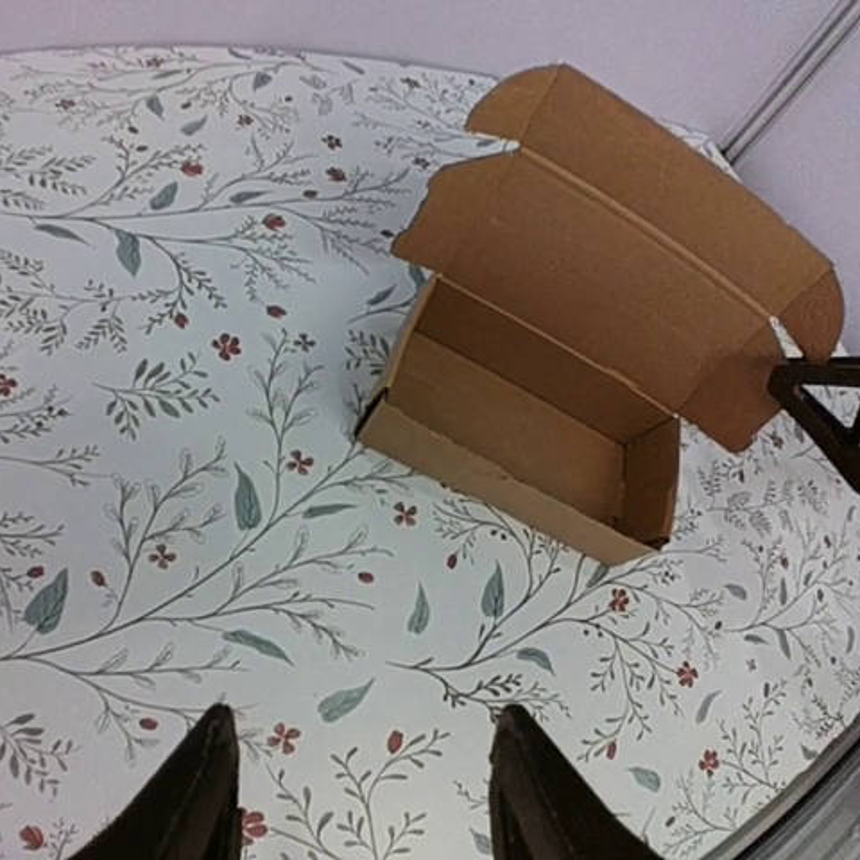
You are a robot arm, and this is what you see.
From the current fingertip position, the box at (608,287) is reached by moving 127 mm right, 25 mm up and 242 mm forward.
